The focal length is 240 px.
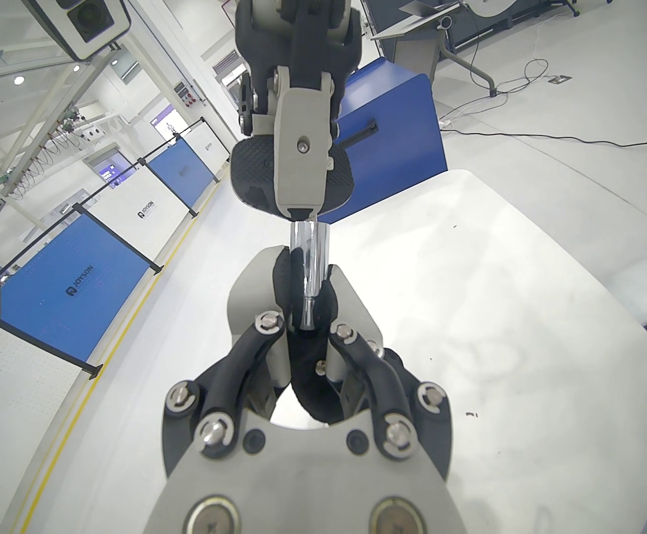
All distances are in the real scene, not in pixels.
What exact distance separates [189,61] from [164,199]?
3238 mm

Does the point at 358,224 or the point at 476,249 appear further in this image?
the point at 358,224

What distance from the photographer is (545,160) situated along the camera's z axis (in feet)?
3.968

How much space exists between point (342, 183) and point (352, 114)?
568mm

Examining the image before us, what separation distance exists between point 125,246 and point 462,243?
3.649 meters

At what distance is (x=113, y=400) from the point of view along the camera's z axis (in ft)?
5.856

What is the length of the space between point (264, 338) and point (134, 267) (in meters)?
3.680

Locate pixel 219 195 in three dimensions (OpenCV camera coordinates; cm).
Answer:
(-160.8, -134.2, 426.2)

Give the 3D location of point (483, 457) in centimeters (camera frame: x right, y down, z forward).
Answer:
(18.2, 19.4, 23.5)

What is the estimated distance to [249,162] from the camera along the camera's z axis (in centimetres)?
11.2

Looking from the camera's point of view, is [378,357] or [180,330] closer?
[378,357]

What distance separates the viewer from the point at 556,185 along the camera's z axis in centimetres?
108.6

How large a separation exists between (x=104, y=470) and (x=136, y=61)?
680.9 centimetres

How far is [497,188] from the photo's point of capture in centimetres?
126.2

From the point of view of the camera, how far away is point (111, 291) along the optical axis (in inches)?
105.47

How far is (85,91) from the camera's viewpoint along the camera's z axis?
15.178 feet

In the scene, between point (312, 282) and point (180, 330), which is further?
point (180, 330)

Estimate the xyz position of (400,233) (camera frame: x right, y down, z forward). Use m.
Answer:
(0.199, -0.083, 0.528)

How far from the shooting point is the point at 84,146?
16.345 ft

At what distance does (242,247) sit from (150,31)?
16.269ft

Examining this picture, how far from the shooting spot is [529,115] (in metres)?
1.480

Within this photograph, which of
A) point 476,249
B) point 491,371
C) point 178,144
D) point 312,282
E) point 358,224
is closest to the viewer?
point 312,282

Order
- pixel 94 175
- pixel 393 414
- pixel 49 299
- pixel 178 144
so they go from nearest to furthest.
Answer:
pixel 393 414 < pixel 49 299 < pixel 178 144 < pixel 94 175
